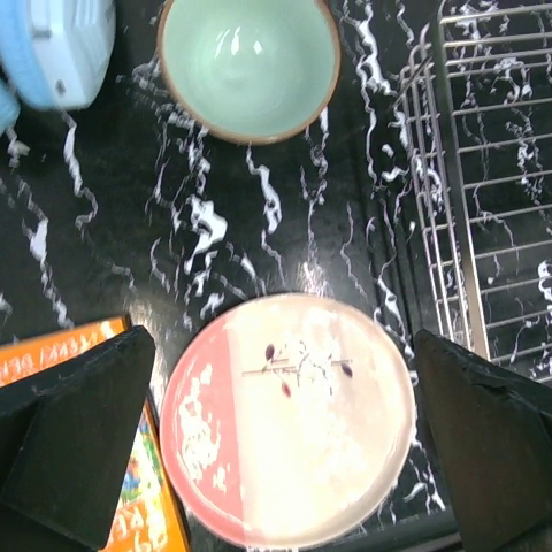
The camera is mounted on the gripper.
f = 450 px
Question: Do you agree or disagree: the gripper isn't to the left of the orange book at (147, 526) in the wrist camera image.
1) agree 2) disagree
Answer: 1)

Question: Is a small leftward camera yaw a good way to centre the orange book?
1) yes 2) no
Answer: 1)

